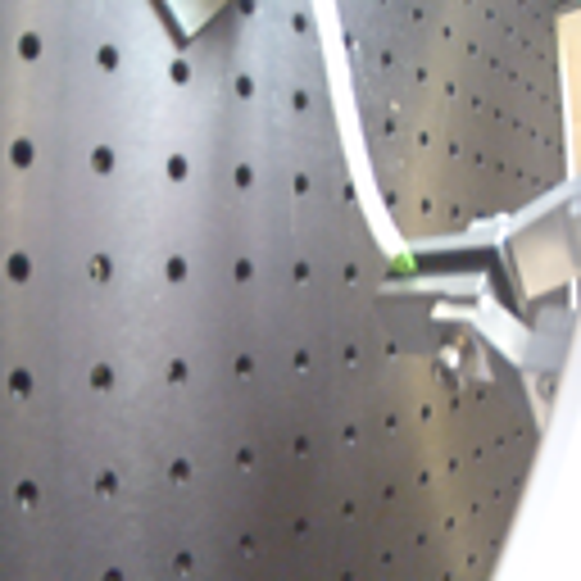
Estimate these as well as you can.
1. Find the distance between the surface at (238,438) and the camera. (Unit: m) A rough figure will do.
0.16 m
2. camera to the surface at (506,124) distance pls
(Unit: m) A rough figure will do.
0.27 m
3. How far back from the lens is the black pegboard near (161,297) (m)? A rough figure will do.
0.15 m
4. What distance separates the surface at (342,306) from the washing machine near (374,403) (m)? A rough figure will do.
can't see any washing machine
